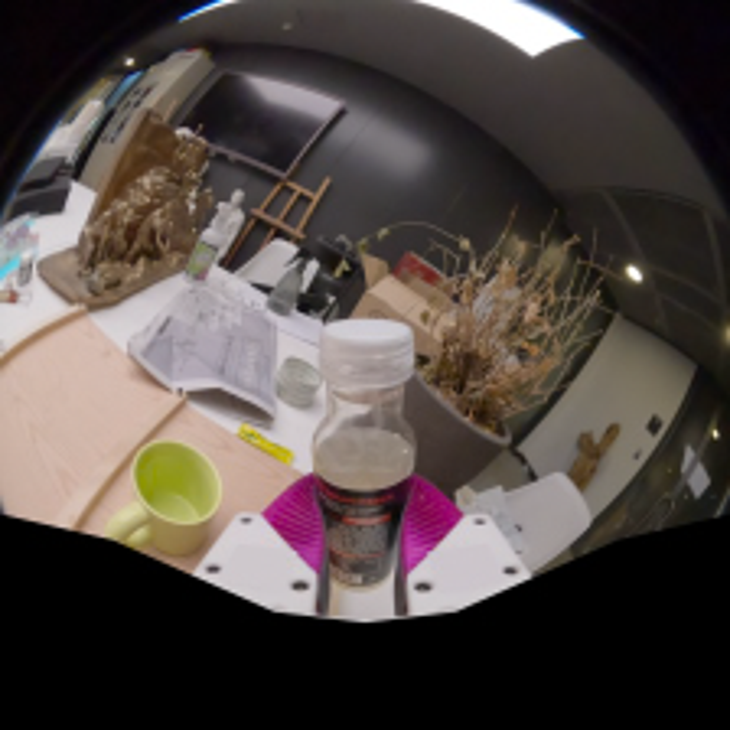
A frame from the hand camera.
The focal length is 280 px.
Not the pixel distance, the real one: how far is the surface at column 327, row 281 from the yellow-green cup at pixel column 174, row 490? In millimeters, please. ~1708 millimeters
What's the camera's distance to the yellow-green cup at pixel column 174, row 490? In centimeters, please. ~21.5 centimeters
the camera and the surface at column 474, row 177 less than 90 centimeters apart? no
